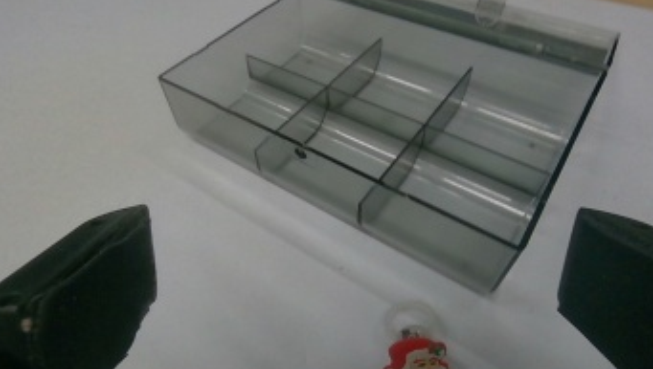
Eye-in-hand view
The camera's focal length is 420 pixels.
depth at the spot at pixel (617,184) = 8 inches.
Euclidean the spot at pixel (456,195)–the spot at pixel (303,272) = 3 inches.
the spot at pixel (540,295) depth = 7 inches.
